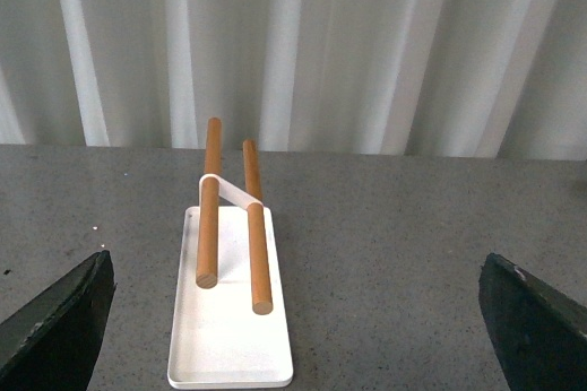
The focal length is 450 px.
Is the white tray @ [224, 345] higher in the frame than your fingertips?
no
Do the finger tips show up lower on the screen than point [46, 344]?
no
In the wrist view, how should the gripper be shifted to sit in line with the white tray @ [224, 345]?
left by 3.2 centimeters, down by 26.4 centimeters
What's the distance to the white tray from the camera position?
40.5 centimeters
